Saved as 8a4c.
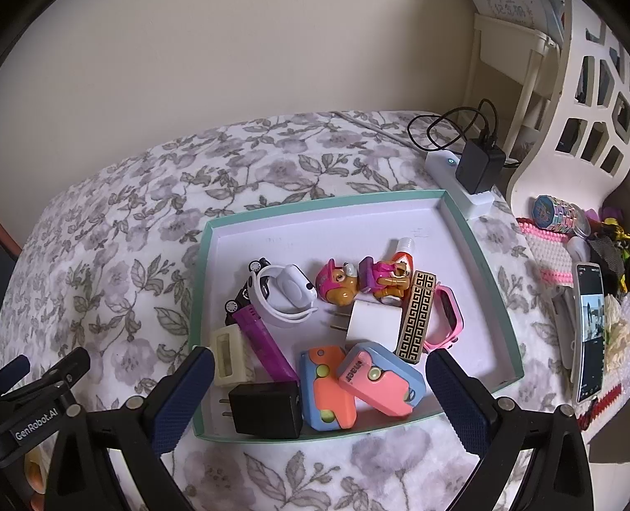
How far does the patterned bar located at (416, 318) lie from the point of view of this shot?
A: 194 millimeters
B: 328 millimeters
A: 194 millimeters
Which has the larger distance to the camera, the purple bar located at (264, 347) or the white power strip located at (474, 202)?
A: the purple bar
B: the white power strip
B: the white power strip
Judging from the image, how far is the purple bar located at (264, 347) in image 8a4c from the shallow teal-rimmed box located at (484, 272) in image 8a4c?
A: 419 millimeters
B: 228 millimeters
B: 228 millimeters
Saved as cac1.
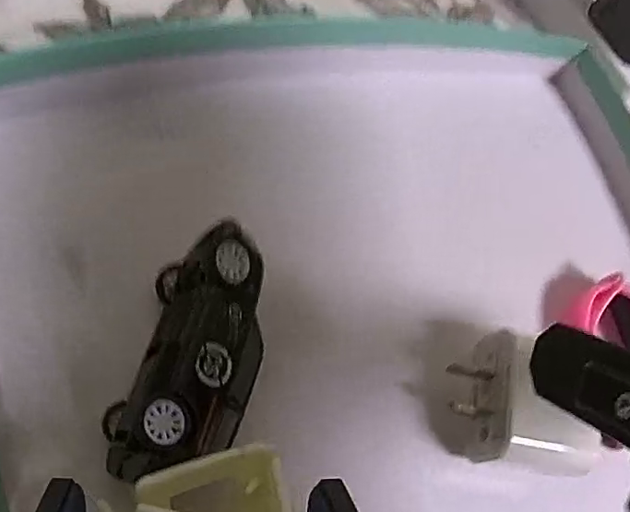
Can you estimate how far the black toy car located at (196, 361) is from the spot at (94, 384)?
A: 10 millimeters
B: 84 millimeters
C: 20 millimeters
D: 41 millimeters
D: 41 millimeters
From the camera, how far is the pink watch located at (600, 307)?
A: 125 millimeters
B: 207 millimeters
B: 207 millimeters
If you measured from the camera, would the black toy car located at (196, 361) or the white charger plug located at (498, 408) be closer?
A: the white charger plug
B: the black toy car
B: the black toy car
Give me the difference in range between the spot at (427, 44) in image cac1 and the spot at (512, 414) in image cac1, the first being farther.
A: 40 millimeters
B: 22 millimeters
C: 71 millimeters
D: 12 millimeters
C: 71 millimeters
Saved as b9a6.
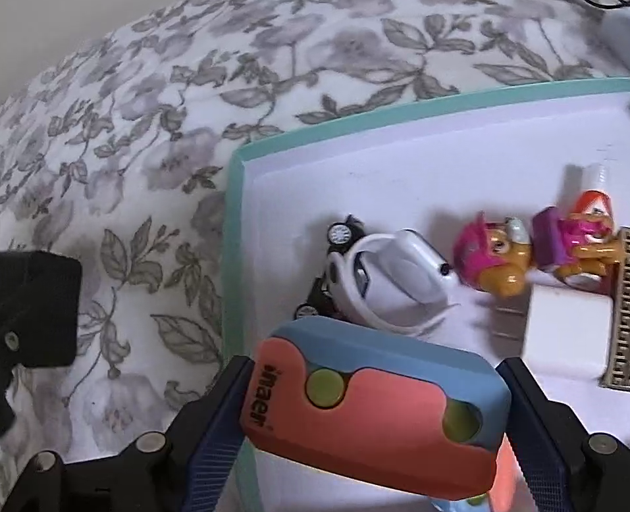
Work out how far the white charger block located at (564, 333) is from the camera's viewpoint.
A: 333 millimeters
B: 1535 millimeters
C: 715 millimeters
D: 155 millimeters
D: 155 millimeters
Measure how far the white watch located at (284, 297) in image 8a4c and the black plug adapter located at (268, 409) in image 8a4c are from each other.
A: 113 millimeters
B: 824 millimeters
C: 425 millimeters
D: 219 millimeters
A: 113 millimeters
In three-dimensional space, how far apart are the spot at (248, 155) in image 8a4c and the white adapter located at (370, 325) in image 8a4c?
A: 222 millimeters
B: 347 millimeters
B: 347 millimeters
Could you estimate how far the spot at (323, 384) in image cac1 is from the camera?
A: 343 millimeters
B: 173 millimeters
B: 173 millimeters
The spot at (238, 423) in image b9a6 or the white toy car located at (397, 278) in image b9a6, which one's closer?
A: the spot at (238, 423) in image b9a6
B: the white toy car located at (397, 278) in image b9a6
A: the spot at (238, 423) in image b9a6
